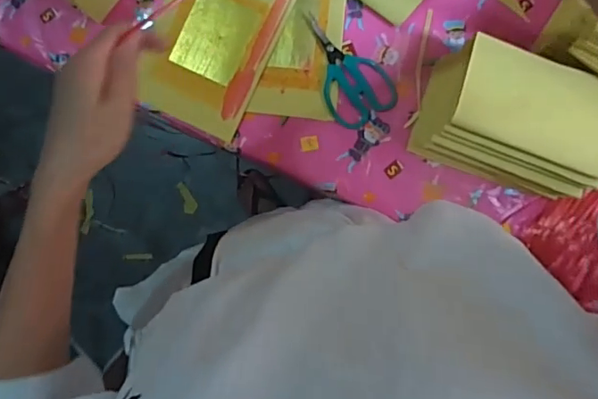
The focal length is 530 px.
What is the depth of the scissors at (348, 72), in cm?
66.3
